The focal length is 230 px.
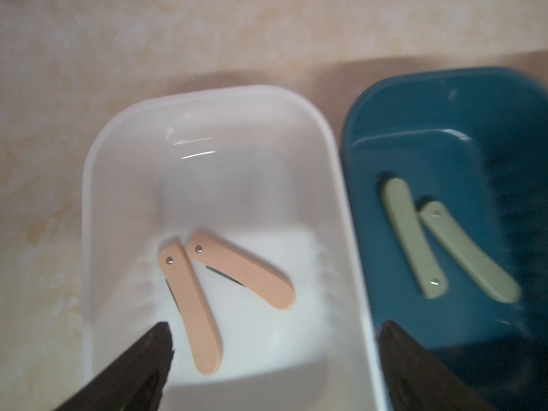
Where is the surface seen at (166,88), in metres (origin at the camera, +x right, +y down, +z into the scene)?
(-0.107, -0.109, 0.227)

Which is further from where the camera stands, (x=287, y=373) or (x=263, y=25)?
(x=263, y=25)

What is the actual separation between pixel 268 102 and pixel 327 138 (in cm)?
5.0

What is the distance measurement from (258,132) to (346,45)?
141mm

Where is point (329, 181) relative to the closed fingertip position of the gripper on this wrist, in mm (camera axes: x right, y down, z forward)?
(38, -65, 62)

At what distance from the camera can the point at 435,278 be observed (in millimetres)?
194

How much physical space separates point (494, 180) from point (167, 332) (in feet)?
0.91

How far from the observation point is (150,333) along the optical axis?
86 millimetres

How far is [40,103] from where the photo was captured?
0.22 m

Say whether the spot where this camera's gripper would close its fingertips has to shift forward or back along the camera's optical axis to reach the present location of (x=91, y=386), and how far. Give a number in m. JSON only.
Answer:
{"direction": "back", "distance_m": 0.033}

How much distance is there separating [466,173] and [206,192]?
9.53 inches

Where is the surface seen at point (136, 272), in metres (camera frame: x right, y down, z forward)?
(-0.112, 0.051, 0.188)

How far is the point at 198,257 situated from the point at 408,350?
159 millimetres

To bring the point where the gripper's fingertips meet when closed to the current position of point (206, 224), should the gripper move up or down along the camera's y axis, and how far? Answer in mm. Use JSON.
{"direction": "up", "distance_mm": 34}

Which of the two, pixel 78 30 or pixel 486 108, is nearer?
pixel 486 108

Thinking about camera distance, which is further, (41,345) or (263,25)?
(263,25)

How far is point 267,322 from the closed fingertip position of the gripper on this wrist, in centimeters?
10.7

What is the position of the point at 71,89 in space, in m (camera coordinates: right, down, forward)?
(-0.199, -0.107, 0.224)

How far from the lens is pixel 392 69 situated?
0.24m

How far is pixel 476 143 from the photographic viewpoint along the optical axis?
0.21 meters

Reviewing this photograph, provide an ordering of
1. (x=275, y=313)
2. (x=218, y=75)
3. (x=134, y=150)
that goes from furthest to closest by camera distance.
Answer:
(x=218, y=75) > (x=275, y=313) > (x=134, y=150)

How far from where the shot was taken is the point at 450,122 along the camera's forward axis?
0.21 meters

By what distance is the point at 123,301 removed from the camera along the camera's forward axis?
0.546 ft

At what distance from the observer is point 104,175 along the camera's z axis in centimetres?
15.6

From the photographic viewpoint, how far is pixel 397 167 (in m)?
0.22

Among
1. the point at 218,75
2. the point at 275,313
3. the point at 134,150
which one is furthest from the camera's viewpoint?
the point at 218,75
